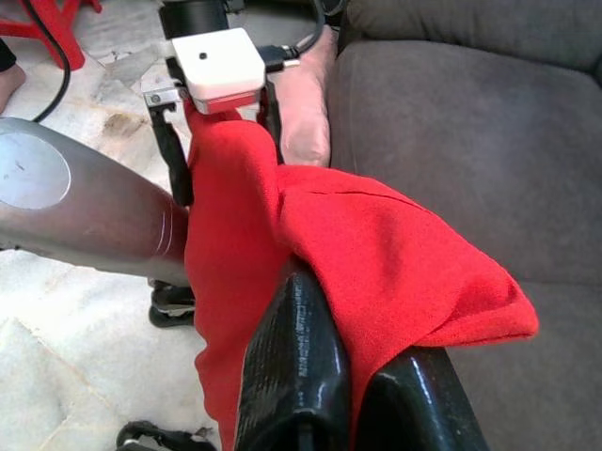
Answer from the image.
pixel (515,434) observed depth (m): 0.39
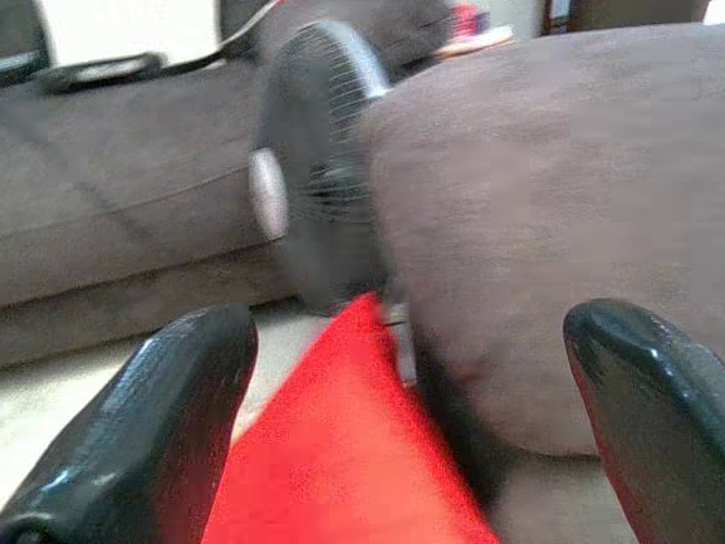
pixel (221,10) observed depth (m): 1.02
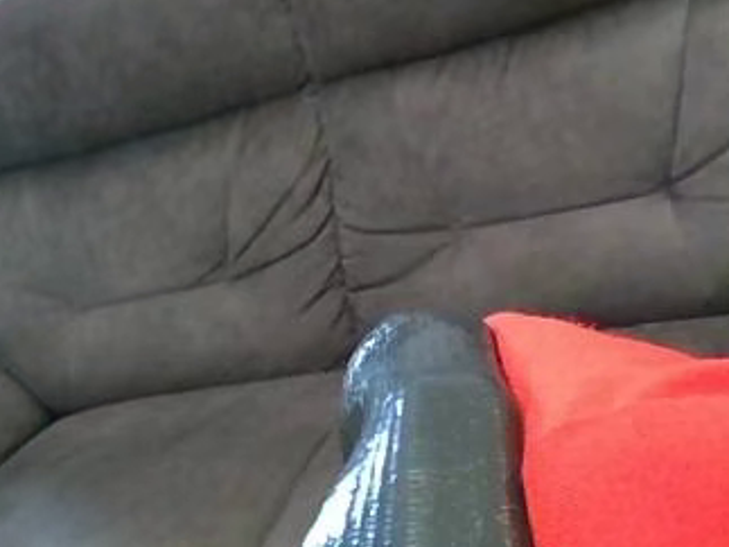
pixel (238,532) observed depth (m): 0.79
